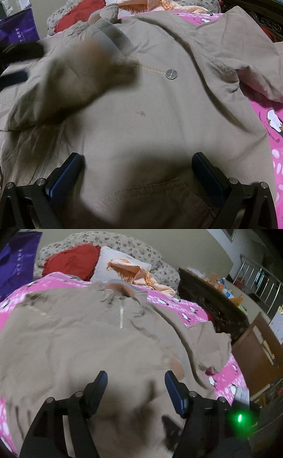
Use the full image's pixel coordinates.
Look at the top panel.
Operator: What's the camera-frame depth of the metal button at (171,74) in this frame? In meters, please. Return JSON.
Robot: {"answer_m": 0.152}
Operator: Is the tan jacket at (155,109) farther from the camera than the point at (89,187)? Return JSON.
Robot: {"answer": true}
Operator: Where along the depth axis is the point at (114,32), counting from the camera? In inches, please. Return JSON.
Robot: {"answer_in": 7.3}
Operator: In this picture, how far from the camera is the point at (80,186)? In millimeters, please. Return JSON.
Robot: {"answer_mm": 86}
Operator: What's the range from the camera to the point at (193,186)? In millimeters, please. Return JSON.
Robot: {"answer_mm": 88}
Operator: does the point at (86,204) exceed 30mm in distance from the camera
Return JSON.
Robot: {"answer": true}
